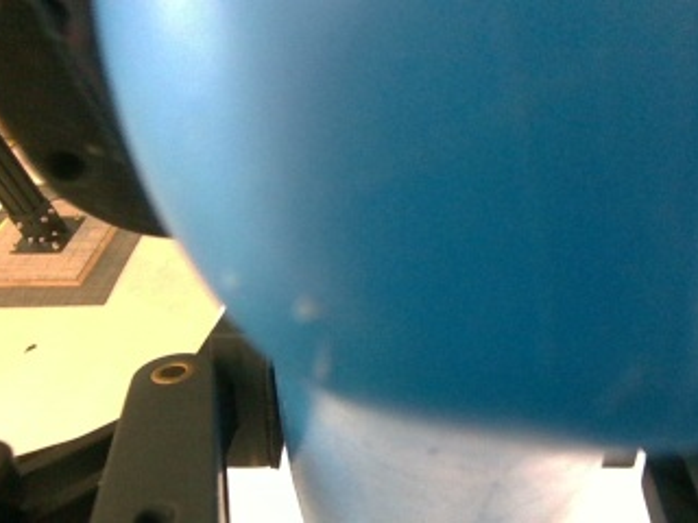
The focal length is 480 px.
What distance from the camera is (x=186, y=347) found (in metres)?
1.212

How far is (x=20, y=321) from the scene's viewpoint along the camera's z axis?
134.3cm

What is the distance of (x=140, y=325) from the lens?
128.0 centimetres

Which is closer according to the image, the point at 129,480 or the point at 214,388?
the point at 129,480

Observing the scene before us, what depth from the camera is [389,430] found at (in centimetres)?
6.6

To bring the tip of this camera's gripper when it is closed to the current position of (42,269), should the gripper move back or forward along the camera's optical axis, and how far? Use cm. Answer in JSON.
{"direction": "forward", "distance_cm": 137.5}

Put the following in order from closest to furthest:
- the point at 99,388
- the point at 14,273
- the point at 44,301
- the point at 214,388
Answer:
the point at 214,388 < the point at 99,388 < the point at 44,301 < the point at 14,273

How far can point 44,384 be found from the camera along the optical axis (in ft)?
3.884

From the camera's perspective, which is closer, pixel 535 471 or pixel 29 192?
pixel 535 471

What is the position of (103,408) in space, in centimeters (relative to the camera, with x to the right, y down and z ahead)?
(-56.8, 34.2, 111.7)

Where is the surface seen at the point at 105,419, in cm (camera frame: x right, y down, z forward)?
(-55.3, 36.1, 109.6)

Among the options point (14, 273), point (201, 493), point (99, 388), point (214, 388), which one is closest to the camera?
point (201, 493)

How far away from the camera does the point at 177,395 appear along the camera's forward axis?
3.05 inches

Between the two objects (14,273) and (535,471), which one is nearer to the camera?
(535,471)

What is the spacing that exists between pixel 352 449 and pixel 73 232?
1.791m

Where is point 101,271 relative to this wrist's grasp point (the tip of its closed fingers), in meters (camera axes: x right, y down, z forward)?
(-0.760, 0.023, 1.345)

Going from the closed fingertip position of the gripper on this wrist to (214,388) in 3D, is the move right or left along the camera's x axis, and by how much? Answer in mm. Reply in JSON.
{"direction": "left", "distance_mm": 35}

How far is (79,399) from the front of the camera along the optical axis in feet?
3.743

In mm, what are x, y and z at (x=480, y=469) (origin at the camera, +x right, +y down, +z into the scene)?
(19, 31, 69)

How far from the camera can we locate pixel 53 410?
1128mm

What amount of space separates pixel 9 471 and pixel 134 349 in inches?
50.24

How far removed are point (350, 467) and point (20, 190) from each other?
5.693ft

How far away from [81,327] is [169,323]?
24.8cm

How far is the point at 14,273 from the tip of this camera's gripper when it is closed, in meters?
1.733

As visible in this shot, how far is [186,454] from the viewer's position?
0.215ft

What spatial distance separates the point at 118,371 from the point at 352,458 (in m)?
1.266
